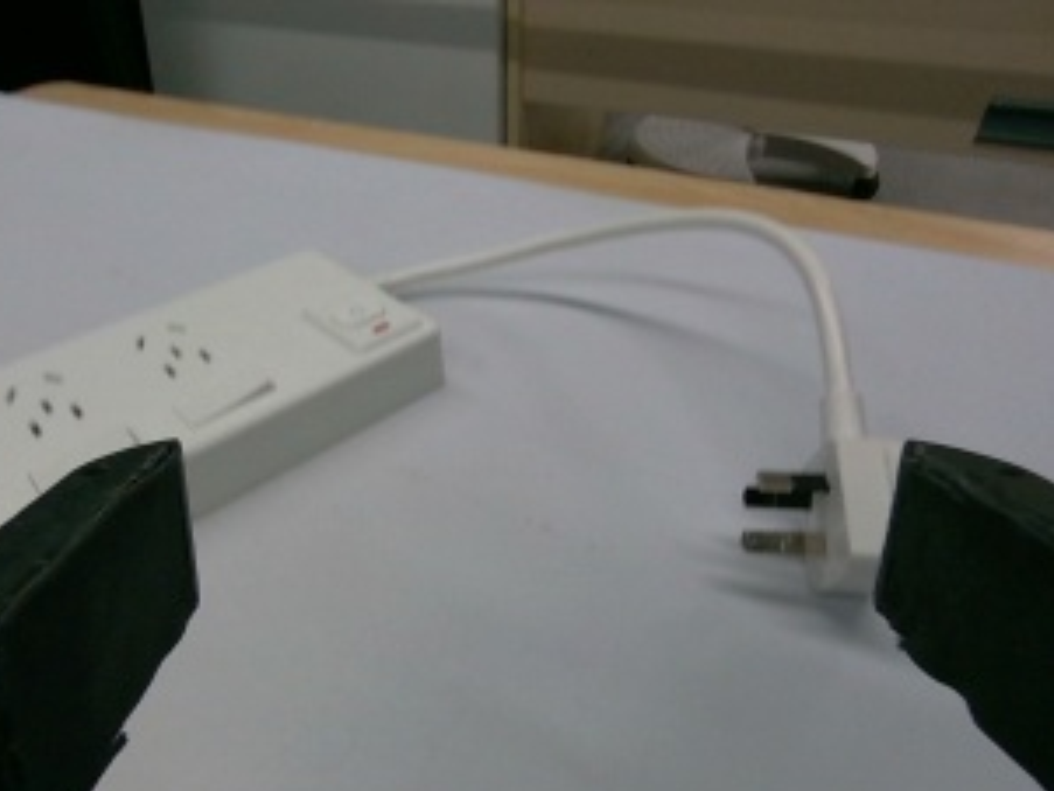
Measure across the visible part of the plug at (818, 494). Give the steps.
Actual size ~ 3.5 cm
Opposite edges: (805, 566), (828, 442)
Apparent size = sqrt((828 - 805)**2 + (566 - 442)**2) = 126 px
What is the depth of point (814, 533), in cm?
19.7
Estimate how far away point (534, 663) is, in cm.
19.0
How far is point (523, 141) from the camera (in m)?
1.511
